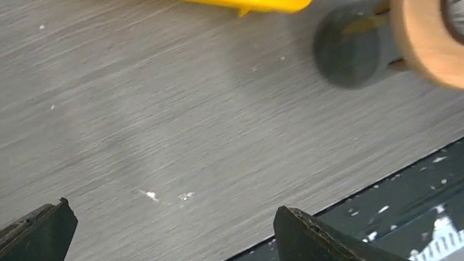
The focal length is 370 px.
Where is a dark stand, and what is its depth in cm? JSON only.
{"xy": [348, 43], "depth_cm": 39.7}
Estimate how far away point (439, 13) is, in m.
0.26
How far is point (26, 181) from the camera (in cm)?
34.8
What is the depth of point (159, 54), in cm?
36.1
